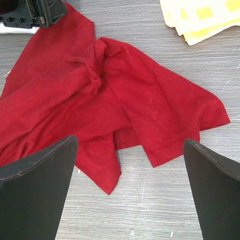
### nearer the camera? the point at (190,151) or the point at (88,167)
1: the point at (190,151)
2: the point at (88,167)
1

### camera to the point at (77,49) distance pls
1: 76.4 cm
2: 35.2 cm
2

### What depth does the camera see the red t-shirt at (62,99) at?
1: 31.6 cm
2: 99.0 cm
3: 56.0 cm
1

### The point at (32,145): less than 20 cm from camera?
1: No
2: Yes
1

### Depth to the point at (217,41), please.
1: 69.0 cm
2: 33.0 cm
2

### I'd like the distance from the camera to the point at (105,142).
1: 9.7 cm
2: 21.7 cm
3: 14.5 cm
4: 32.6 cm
4

